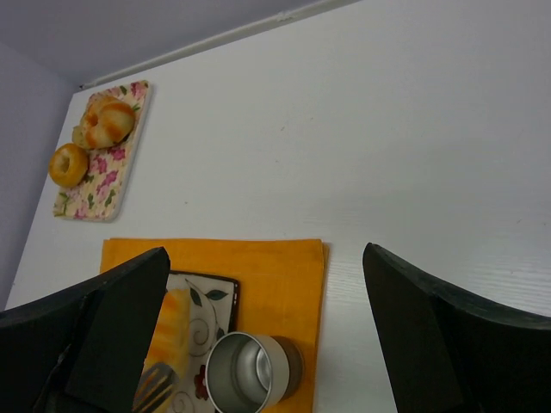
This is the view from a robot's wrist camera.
Input: Checking: how far is the spot at pixel <127, 249> from my camera right now?
A: 56.2 cm
B: 27.8 cm
Output: A
Input: the depth at the spot at pixel <374, 151>?
A: 40.6 cm
B: 160.1 cm
C: 20.5 cm
D: 80.7 cm
Output: A
Input: How far off is the spot at pixel <127, 249> from the spot at pixel <145, 169>?
A: 15.0 cm
B: 10.7 cm
Output: A
Input: farther from camera: the spot at pixel <52, 94> than the spot at pixel <370, 290>?
A: Yes
B: No
Output: A
Input: How far is the spot at pixel <370, 290> located from the spot at pixel <199, 44>?
A: 100.3 cm
B: 65.7 cm
C: 28.1 cm
D: 43.0 cm
Output: B
Input: Q: distance between the spot at pixel <52, 94> and the spot at pixel <145, 87>?
A: 33.8 cm
B: 15.6 cm
Output: A
Input: Need depth of the spot at pixel <145, 87> from the camera.
A: 68.0 cm
B: 112.8 cm
Output: A
